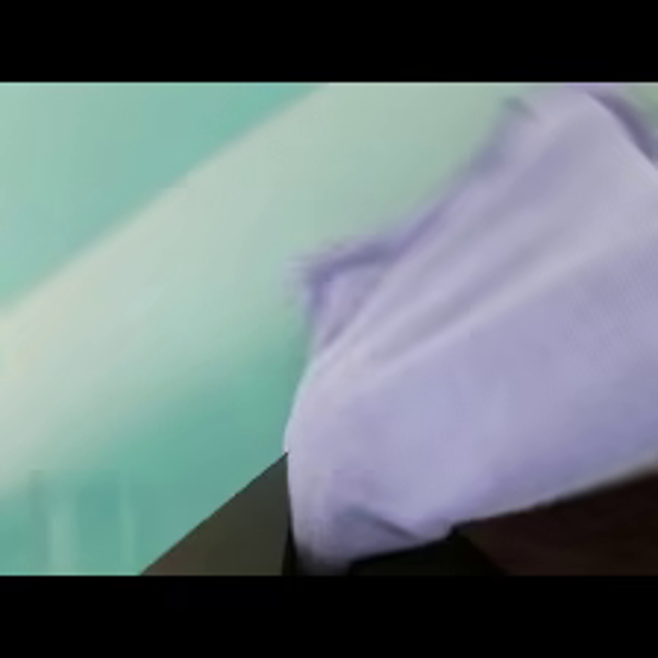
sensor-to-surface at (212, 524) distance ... 0.122 metres
